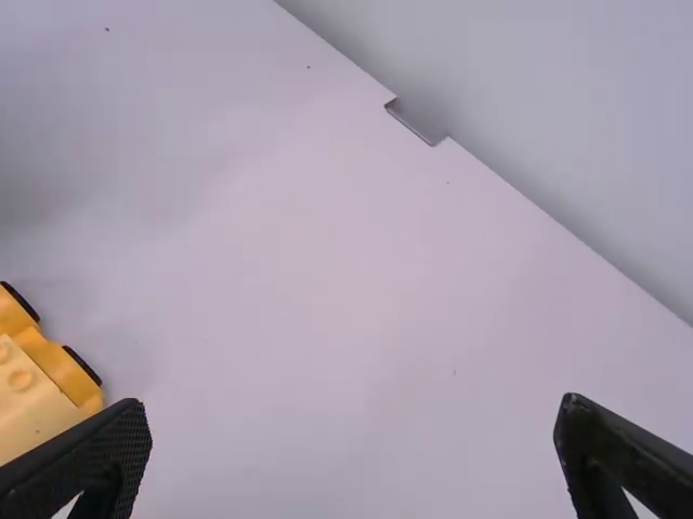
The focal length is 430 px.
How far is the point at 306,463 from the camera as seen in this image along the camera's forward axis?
22.8cm

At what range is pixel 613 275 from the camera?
387 millimetres

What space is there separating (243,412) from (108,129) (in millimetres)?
224

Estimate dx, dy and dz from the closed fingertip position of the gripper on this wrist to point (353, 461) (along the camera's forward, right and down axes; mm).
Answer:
(141, 2, 75)

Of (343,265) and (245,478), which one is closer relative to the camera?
(245,478)

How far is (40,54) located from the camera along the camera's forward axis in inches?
12.61

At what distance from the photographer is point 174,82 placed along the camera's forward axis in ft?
1.14

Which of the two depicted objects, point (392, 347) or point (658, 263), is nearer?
point (392, 347)

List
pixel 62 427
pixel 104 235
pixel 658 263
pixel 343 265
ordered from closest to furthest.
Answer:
pixel 62 427 → pixel 104 235 → pixel 343 265 → pixel 658 263

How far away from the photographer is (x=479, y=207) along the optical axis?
37.9 centimetres

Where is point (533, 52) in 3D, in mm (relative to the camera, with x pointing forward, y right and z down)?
(357, 157, -180)

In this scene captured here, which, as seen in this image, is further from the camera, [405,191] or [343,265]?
[405,191]

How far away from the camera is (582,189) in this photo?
39.4cm

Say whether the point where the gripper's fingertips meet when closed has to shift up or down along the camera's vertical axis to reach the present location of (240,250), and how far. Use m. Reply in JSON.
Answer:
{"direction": "up", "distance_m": 0.044}

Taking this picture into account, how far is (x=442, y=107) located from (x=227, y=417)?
1.174 feet

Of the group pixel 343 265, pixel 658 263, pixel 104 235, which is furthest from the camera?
pixel 658 263

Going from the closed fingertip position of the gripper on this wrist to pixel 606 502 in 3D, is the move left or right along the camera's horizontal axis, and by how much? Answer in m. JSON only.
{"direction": "right", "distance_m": 0.048}

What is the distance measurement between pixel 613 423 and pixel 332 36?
0.48 metres

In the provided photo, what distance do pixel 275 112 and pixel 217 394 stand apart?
242mm

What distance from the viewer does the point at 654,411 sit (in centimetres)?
31.7

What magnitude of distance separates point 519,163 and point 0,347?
0.42m

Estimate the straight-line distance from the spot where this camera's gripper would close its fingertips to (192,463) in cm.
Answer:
15.6

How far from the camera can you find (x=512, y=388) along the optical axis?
0.29 metres

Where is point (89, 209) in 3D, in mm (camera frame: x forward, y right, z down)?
(267, -164, -35)

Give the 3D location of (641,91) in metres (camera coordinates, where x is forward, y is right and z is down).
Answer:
(0.328, 0.229, -0.135)

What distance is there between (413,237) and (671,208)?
22.7 cm

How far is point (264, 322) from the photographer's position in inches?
10.33
